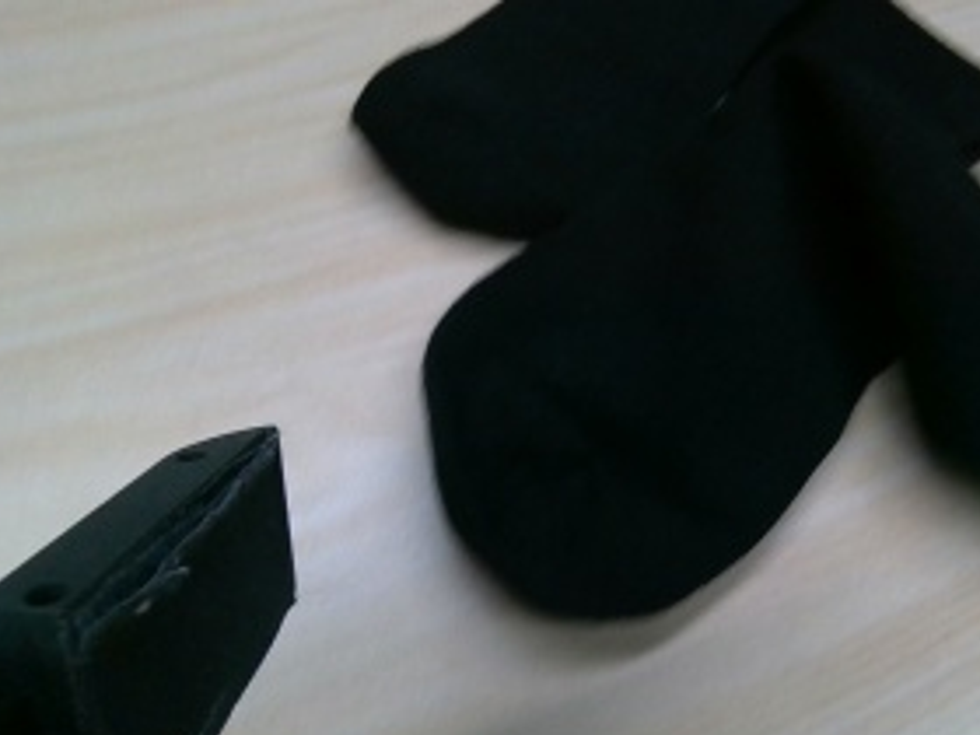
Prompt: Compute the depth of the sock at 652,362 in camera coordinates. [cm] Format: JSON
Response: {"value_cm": 17.1}

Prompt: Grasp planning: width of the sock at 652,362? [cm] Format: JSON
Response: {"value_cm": 8.5}

